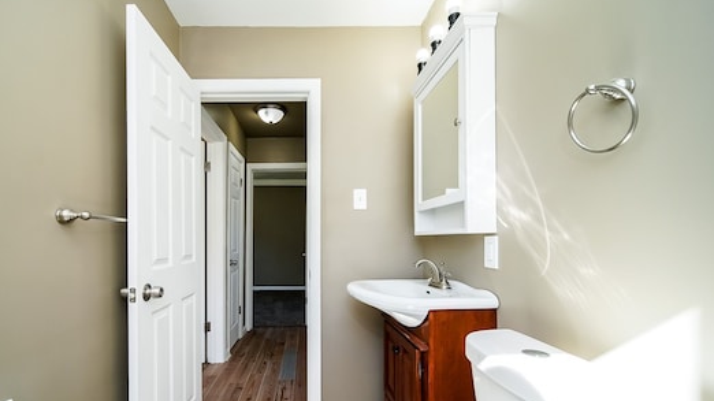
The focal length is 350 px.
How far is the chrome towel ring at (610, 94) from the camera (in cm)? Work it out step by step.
Edge pixels: (603, 83), (603, 153)
Physical size ≈ 14.6 cm
Size in the image = 153 - 83 = 70 px
Distance = focal length × physical size / size in the image = 350 × 14.6 / 70 = 73.0 cm
